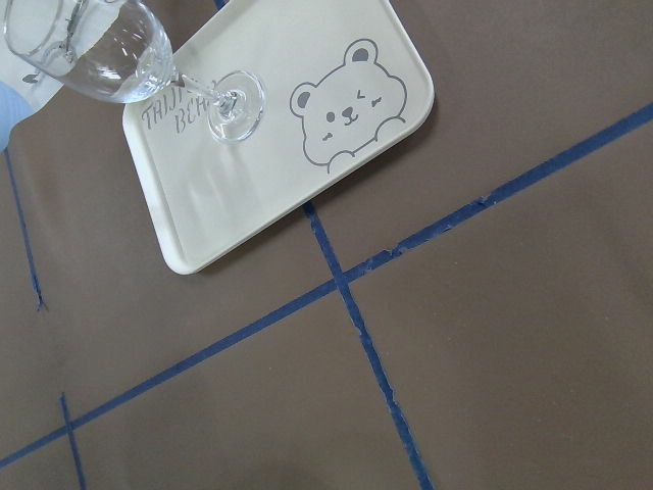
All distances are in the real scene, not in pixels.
Can you measure point [298, 112] to point [178, 386]?
Answer:
29.6 cm
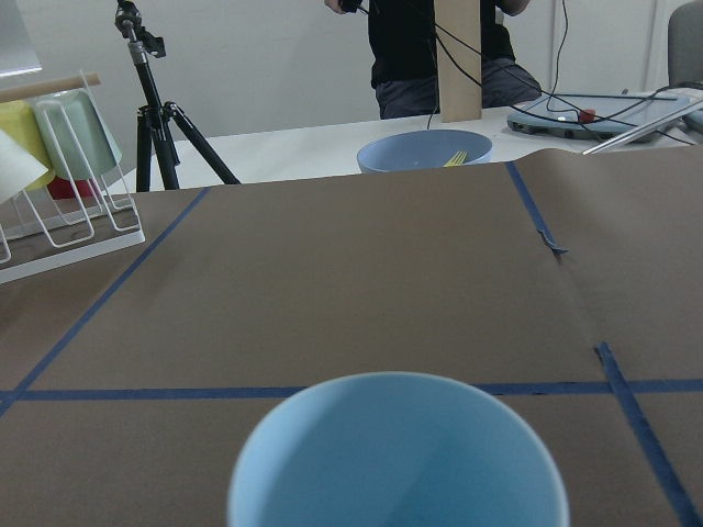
Can you measure point [298, 249] to point [658, 306]?
Answer:
30.8 cm
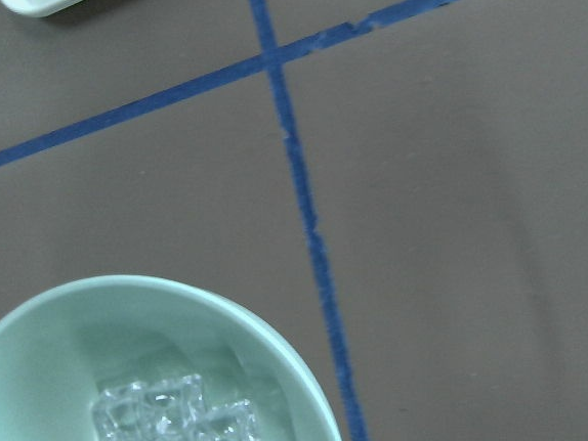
Can you measure point [253, 59] to point [459, 82]?
Answer:
11.9 cm
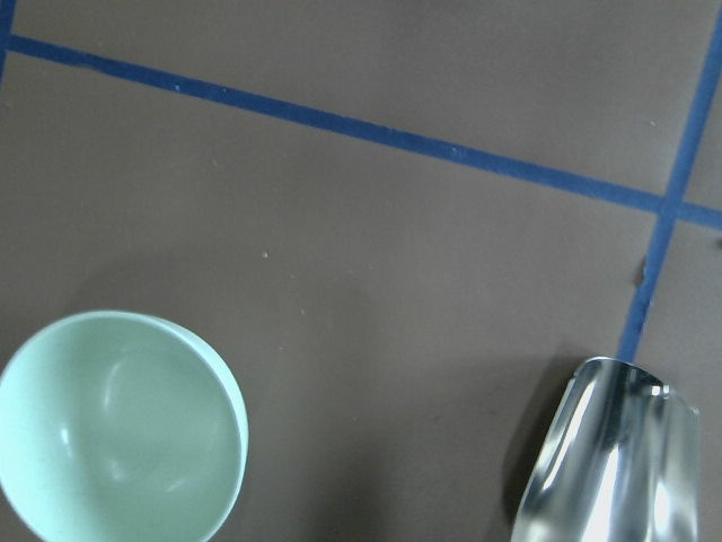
Can you measure point [669, 361] to point [551, 328]?
Answer:
6.8 cm
